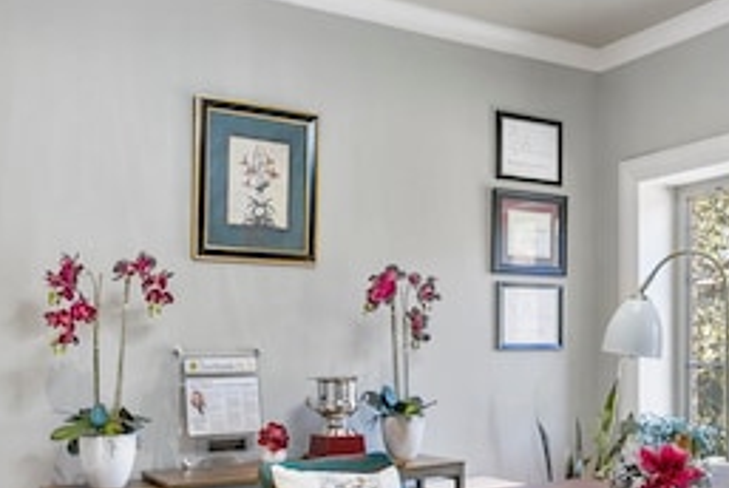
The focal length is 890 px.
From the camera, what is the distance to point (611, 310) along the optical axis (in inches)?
170

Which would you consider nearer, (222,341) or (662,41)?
(222,341)

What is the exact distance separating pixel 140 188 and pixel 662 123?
237 centimetres

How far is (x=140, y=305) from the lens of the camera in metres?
3.34

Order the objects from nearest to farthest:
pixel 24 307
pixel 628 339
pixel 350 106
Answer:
pixel 628 339 < pixel 24 307 < pixel 350 106

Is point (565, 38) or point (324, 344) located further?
point (565, 38)

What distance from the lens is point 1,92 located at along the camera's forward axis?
3.22 m

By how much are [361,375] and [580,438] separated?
1.27 meters

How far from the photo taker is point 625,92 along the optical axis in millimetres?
4403

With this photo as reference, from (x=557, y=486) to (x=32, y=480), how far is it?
5.97ft

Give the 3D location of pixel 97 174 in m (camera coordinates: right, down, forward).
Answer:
(-0.94, -0.23, 3.34)

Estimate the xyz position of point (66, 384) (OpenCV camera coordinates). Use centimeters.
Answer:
(-104, 51, 318)

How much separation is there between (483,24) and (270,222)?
1.43m

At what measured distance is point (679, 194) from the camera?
4.30m

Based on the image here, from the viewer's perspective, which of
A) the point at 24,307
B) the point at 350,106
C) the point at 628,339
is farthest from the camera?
the point at 350,106

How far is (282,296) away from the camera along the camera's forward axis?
3623 millimetres

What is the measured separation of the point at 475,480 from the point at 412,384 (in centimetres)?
52

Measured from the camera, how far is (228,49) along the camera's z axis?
365 cm

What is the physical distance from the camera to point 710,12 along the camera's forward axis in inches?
155

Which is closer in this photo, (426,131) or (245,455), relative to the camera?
(245,455)

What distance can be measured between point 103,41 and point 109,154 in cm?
41

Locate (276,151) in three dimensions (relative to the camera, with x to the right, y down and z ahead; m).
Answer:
(-0.34, -0.35, 3.67)

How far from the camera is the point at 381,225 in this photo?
3.90 meters
